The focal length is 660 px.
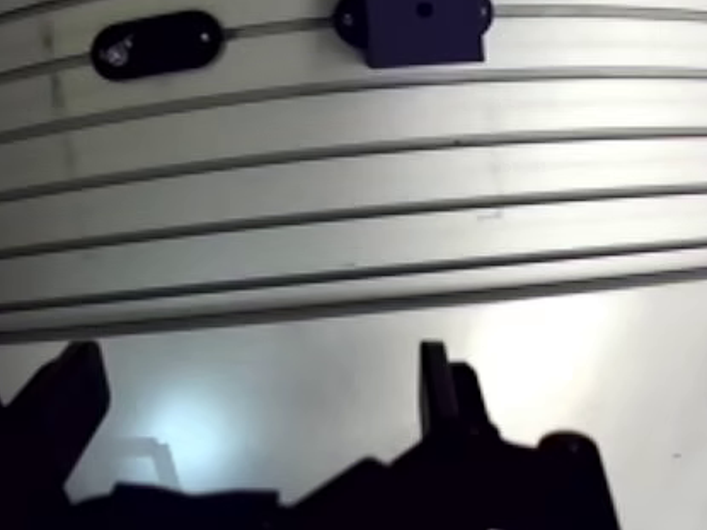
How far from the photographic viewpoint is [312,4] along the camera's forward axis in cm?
46.2

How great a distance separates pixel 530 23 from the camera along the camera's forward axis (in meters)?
0.47

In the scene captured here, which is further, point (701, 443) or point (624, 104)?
point (701, 443)

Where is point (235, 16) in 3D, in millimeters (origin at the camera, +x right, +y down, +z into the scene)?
(-89, -188, 463)

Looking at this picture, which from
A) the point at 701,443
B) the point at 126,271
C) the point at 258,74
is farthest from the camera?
the point at 701,443

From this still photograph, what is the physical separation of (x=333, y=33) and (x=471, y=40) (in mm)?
115

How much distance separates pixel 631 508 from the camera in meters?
0.60

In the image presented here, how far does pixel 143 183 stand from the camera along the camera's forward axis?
1.650ft

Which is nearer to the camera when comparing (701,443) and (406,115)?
(406,115)

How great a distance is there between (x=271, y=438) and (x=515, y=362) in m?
0.22

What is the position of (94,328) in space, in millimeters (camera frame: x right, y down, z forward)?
(-227, 54, 539)

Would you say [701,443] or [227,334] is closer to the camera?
[227,334]

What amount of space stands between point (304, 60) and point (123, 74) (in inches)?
5.46

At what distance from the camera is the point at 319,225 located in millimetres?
516

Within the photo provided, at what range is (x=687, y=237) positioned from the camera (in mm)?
521

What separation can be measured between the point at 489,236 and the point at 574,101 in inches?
5.10

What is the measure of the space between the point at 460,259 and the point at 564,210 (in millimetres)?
95

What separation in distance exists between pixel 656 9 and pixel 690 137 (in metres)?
0.11

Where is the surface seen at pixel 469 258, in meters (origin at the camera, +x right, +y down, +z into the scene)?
(0.094, -0.006, 0.529)

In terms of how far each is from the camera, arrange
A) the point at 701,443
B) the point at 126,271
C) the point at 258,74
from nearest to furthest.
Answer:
the point at 258,74 → the point at 126,271 → the point at 701,443

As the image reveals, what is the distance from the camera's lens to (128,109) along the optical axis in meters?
0.49

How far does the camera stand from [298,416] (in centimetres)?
55.8

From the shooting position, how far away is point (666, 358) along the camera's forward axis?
0.55m
